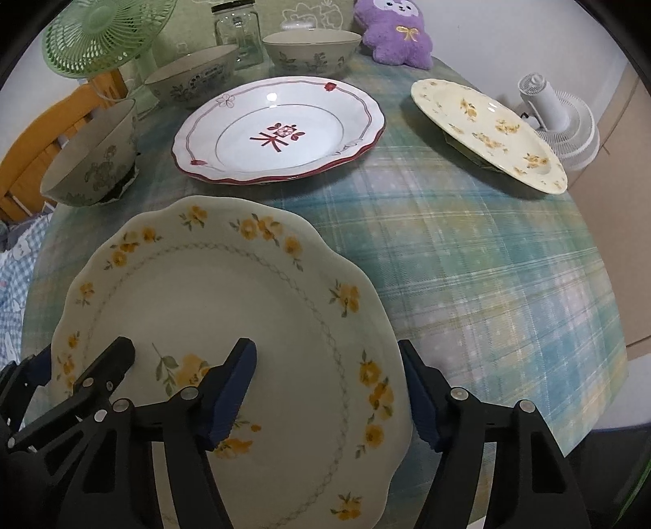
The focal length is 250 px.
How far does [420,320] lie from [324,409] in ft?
0.240

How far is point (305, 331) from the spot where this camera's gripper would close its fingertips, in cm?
1.8

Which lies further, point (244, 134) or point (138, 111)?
point (138, 111)

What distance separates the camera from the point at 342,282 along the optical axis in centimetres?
11.0

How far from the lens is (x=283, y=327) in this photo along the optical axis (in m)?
0.122

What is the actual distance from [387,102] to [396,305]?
0.809 ft

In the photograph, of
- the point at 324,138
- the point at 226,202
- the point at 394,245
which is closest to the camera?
the point at 226,202

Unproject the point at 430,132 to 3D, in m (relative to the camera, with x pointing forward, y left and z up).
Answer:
(0.213, -0.112, 0.154)

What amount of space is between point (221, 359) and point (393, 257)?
11.7cm

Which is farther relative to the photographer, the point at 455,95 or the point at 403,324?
the point at 455,95

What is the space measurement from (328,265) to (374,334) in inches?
1.46

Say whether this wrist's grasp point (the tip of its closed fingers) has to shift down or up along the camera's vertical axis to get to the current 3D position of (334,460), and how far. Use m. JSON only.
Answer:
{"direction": "down", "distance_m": 0.046}

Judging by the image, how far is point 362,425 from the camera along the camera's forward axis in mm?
93

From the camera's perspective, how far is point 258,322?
125 millimetres

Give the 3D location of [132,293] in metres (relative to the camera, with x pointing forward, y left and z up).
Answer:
(0.125, 0.121, -0.009)

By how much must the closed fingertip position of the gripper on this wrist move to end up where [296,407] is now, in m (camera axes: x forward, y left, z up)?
(-0.021, 0.014, -0.025)

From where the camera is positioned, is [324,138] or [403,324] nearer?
[403,324]

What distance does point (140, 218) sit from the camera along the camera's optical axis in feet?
0.401

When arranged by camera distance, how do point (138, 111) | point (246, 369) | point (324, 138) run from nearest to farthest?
point (246, 369), point (324, 138), point (138, 111)

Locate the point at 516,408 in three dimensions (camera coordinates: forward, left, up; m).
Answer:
(0.061, -0.069, -0.046)

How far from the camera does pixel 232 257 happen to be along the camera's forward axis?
0.430 feet

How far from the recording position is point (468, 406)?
6.4 centimetres

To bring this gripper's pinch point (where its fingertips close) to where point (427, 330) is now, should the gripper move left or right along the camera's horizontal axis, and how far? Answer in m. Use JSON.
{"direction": "right", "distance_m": 0.059}

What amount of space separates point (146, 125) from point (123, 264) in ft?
0.870

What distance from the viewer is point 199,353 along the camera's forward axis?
12.1cm

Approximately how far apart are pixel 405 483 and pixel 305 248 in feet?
0.455

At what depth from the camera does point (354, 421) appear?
0.317 feet
